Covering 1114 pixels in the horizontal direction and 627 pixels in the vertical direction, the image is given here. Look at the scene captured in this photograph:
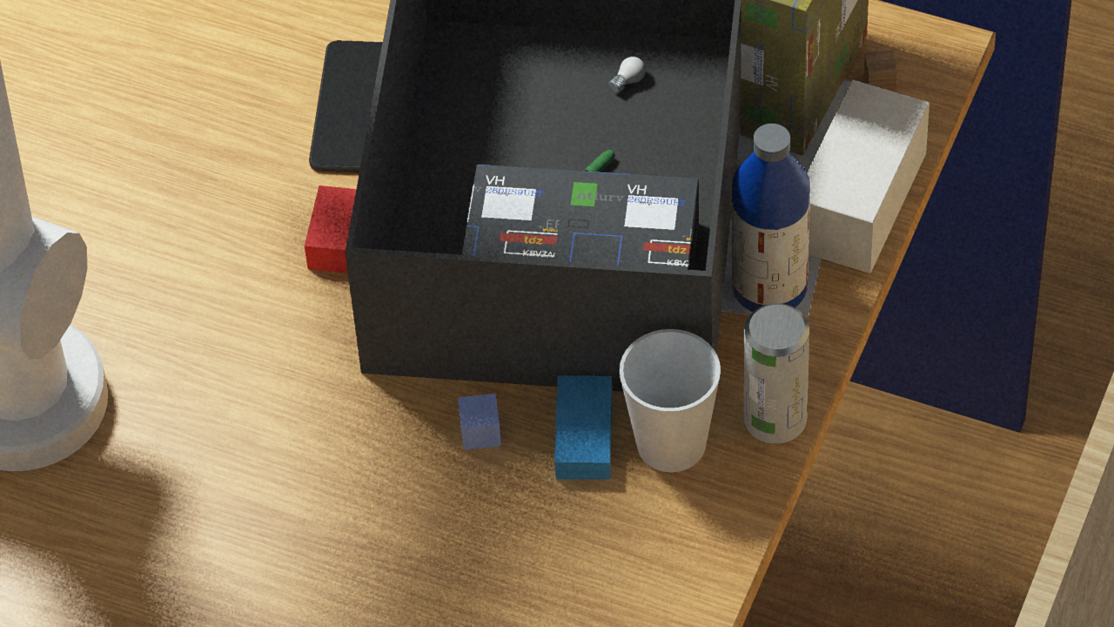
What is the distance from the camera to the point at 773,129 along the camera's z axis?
3.108m

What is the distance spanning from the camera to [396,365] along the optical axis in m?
3.212

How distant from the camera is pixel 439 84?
11.190 ft

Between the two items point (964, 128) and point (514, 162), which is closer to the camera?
point (514, 162)

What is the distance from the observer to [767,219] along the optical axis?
3.137 metres

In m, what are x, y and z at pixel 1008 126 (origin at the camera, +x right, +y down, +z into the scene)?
(0.464, -0.192, 3.897)

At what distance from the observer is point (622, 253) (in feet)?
10.531

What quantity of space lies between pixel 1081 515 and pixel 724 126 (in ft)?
1.693

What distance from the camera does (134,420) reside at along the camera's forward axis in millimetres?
3207

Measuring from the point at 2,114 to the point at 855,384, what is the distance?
1.667 meters

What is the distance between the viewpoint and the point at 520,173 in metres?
3.271

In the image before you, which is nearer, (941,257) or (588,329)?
(588,329)

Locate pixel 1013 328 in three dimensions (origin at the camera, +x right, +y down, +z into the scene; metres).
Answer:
(0.502, 0.017, 4.162)

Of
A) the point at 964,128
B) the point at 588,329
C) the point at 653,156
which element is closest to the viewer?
the point at 588,329

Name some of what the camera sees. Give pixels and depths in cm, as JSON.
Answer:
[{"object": "block", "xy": [329, 229], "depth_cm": 327.9}, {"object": "box", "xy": [864, 173], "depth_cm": 324.1}]

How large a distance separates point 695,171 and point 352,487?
1.437 ft

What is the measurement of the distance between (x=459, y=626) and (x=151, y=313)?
0.422 metres

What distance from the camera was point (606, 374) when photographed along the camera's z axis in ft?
10.465
